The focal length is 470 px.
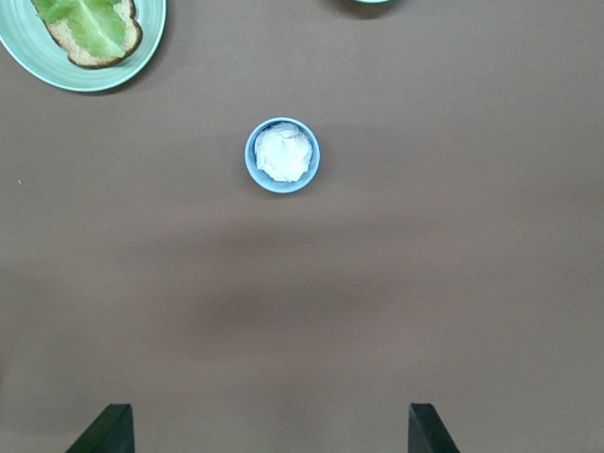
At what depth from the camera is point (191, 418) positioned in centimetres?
67.9

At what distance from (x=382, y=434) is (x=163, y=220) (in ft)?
1.473

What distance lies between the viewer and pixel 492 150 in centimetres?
60.5

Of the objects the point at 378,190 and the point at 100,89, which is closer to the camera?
the point at 100,89

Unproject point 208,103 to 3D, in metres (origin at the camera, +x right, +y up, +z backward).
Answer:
(-0.115, 0.151, -0.579)

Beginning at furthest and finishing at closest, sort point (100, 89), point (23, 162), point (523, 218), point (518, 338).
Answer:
point (518, 338)
point (523, 218)
point (23, 162)
point (100, 89)

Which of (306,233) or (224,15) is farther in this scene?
(306,233)

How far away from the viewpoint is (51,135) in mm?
580

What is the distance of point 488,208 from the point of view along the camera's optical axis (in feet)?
2.042

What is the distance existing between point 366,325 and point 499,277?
196 mm

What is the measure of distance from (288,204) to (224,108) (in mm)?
145

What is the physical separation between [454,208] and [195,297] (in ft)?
1.210

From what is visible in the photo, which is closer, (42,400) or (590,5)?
(590,5)

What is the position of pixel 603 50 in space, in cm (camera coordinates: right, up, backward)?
(37.5, 21.9, -58.2)

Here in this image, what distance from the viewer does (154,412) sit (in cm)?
67.4

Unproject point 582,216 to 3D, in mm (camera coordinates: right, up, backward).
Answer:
(381, 13, -630)

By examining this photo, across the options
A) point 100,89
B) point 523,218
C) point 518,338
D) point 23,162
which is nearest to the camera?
point 100,89

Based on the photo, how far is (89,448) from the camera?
12.1 cm

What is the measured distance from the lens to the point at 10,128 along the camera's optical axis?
57.6 centimetres

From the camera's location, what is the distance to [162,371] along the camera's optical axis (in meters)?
0.659

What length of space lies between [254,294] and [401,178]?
0.250m

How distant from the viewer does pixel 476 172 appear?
24.05 inches

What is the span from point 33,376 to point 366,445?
0.496 m
